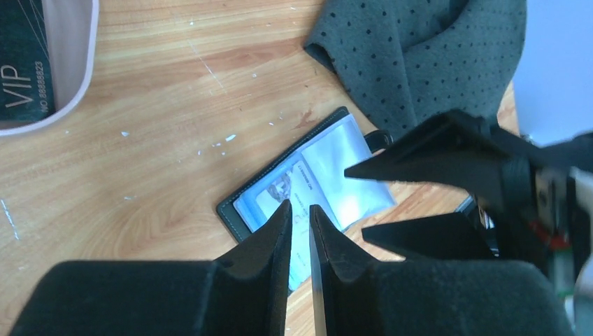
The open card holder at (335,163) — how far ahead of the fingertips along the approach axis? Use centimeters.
approximately 10.5cm
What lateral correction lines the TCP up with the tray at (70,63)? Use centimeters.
12.7cm left
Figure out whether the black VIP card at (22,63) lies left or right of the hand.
left
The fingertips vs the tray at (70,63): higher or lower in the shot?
lower
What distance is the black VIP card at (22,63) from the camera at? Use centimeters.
approximately 14.4cm
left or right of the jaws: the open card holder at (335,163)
right
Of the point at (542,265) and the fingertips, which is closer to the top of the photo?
the fingertips
